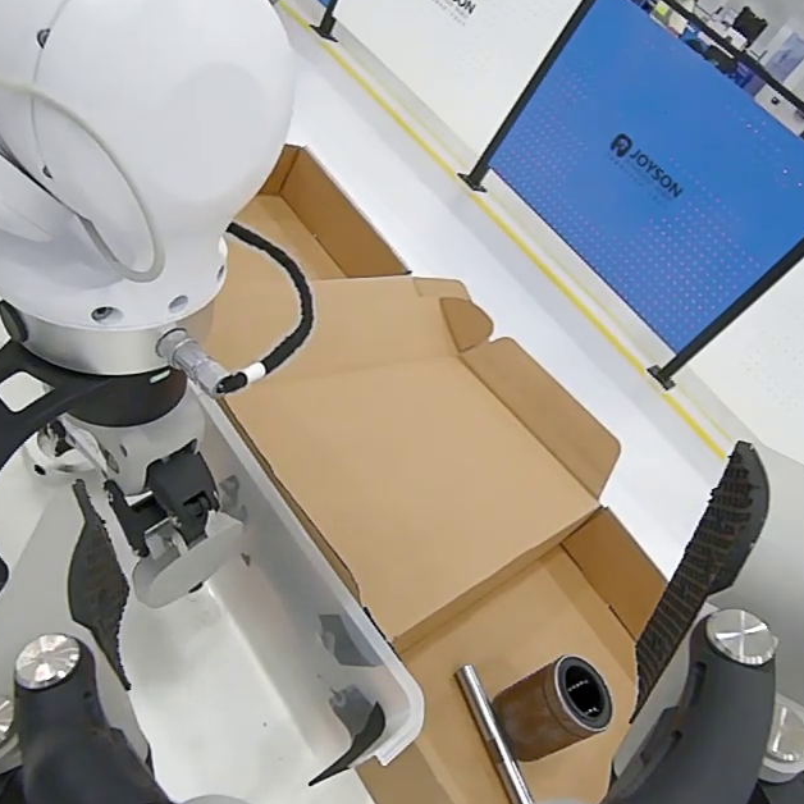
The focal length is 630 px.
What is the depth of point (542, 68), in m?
2.79
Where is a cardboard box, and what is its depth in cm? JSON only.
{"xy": [434, 460], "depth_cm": 49.3}
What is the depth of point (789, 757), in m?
0.08
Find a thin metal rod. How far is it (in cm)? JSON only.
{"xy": [469, 681], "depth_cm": 43.2}
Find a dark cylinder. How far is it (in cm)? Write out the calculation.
Position in the image: (553, 709)
Opposite edges: (505, 732), (604, 682)
Span in the image = √((604 - 505)² + (732 - 682)²) = 111 px
Actual span ≈ 7.4 cm
Depth = focal length × actual span / span in the image = 630 × 7.4 / 111 = 42.0 cm
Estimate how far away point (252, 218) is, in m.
0.67
